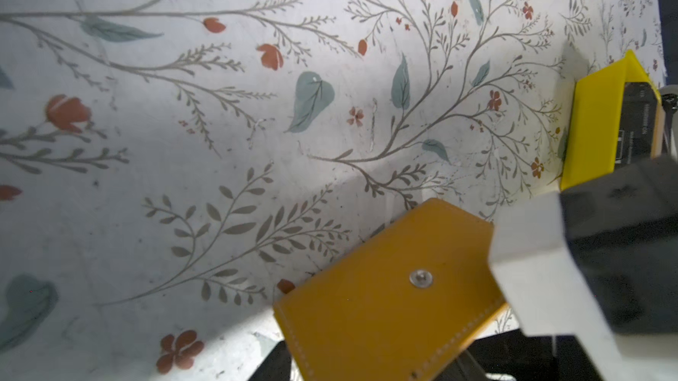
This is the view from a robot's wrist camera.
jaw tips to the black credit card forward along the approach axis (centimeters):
17.2
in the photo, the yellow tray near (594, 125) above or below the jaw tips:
above
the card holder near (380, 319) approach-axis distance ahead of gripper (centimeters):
0.8
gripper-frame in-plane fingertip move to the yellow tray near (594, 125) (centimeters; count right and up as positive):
20.9, 4.6
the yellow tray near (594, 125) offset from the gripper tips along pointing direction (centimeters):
17.4
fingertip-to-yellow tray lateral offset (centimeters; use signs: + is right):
20.9
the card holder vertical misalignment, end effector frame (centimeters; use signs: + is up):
0.8
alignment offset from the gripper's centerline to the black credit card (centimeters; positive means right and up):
24.6, 4.7
